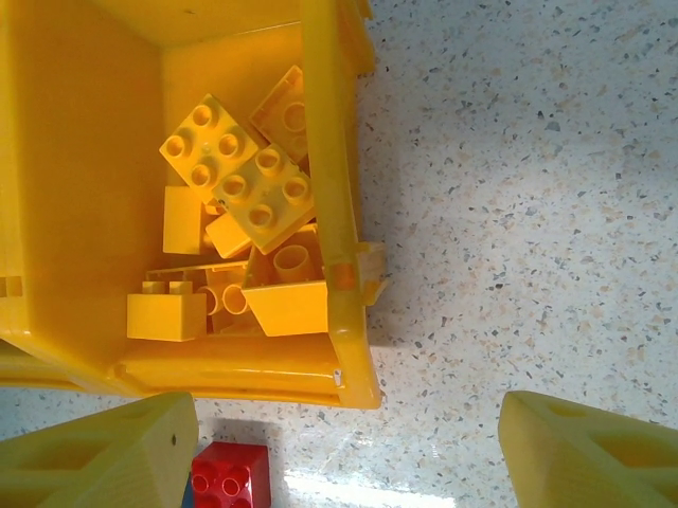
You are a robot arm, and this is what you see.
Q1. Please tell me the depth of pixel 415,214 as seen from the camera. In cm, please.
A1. ~18.4 centimetres

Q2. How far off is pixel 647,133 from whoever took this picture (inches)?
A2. ~6.3 inches

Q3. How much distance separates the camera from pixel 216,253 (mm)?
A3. ~195 millimetres

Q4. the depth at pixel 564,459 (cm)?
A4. ~6.8 centimetres

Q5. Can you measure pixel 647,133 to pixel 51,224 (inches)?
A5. ~9.0 inches

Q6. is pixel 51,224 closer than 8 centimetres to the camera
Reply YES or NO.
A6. NO

